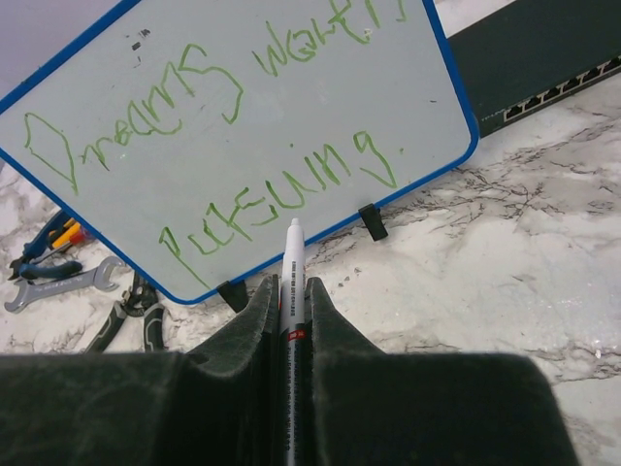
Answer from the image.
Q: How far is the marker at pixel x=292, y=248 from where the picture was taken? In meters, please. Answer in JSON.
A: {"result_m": 0.168}
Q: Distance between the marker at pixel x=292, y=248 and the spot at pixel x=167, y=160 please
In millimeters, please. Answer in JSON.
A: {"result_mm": 155}
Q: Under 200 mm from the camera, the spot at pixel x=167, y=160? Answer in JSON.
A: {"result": false}
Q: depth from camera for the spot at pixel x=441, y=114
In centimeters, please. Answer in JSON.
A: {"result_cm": 27.0}
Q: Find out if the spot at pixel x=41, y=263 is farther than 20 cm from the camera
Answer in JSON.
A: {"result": true}
